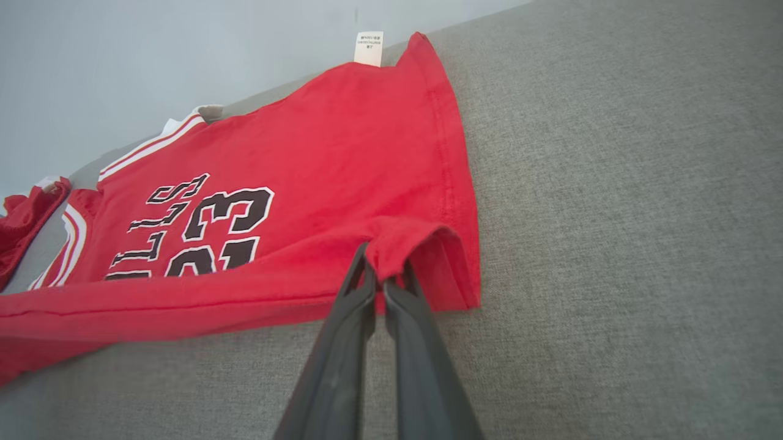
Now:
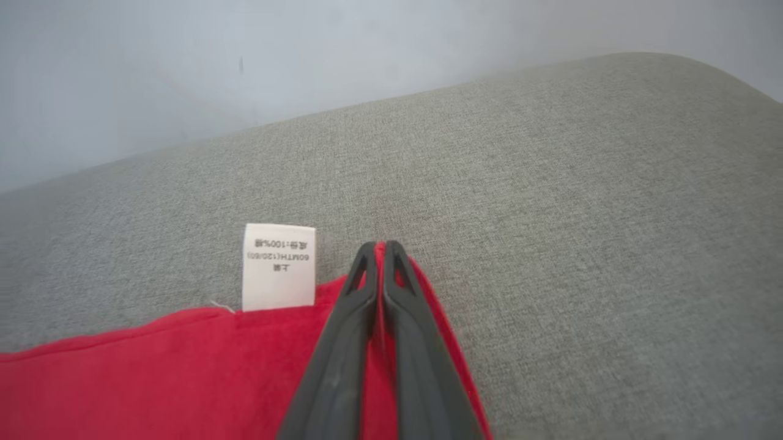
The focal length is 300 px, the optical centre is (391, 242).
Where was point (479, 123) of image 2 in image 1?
[550, 14]
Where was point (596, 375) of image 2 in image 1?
[598, 120]
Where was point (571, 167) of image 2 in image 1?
[615, 29]
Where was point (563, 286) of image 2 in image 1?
[588, 87]
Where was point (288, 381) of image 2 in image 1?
[423, 137]
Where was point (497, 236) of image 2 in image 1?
[549, 70]
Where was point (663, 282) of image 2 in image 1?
[662, 79]
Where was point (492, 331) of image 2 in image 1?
[537, 109]
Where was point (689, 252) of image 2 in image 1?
[689, 64]
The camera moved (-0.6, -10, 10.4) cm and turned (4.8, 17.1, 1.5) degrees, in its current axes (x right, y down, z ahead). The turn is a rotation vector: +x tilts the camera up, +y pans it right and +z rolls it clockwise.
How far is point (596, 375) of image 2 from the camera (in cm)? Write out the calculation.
In image 1: (598, 120)
Lens distortion: small
Without the rotation = (598, 120) rotated by (-4.8, -17.1, -1.5) degrees = (480, 159)
Shift in y = 159 - 375 = -216 px
Pixels from centre = 159 - 242 = -83 px
Depth = (focal length × move down - pixels from centre × move ahead) / shift = (300 × (-10) - (-83) × 10.4) / (-216) = (-3000 - (-863.2)) / (-216) = -2136.8 / (-216) = 9.9 cm
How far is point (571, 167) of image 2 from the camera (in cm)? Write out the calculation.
In image 1: (615, 29)
Lens distortion: too large to triangulate
Estimated depth ≈ 15.8 cm
